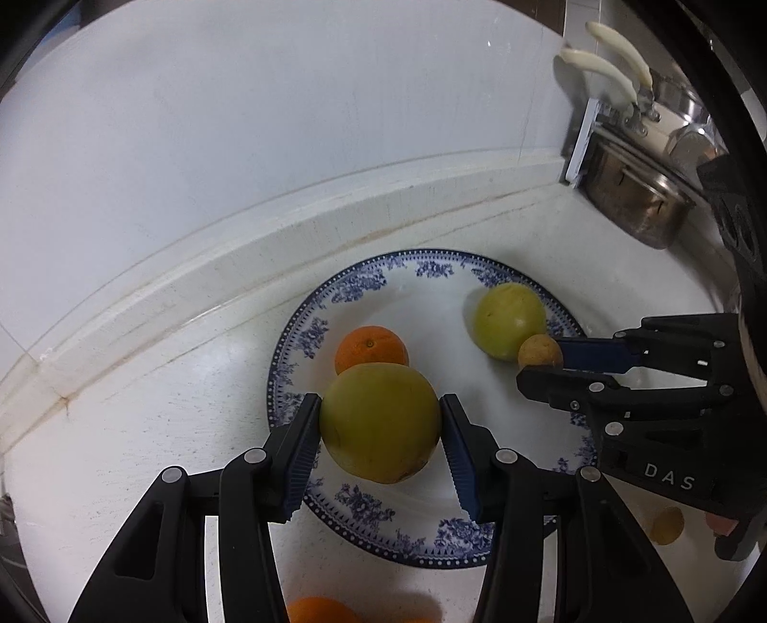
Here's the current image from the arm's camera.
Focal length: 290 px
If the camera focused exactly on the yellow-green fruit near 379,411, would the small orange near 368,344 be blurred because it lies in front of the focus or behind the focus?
behind the focus
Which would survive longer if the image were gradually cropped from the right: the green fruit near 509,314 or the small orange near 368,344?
the small orange
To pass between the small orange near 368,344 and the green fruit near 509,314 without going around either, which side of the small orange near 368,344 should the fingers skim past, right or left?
right
